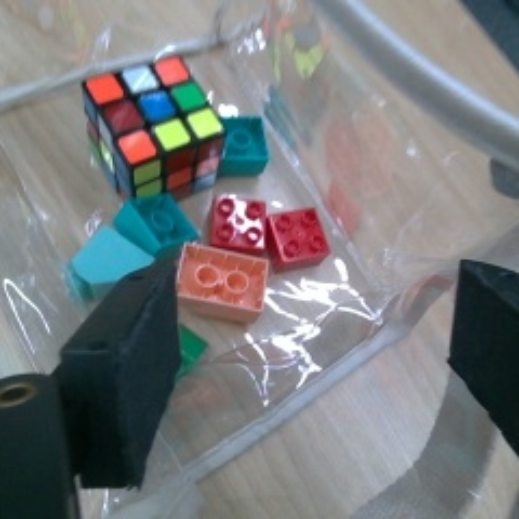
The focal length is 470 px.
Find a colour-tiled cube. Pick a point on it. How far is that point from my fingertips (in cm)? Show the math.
Where the fingertips would meet: pixel (313, 287), depth: about 11.2 cm
Colour-tiled cube: pixel (156, 132), depth: about 23.5 cm
Forward = object depth - fingertip depth = 23.5 - 11.2 = 12.3 cm
Right of the fingertips: about -6.9 cm
Down from the fingertips: about -7.0 cm
Straight-line distance = sqrt(forward^2 + right^2 + down^2) = sqrt(12.3^2 + (-6.9)^2 + (-7.0)^2) = 15.7 cm
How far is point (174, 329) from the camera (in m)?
0.10
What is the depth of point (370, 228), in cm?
31.8
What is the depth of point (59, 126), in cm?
28.5
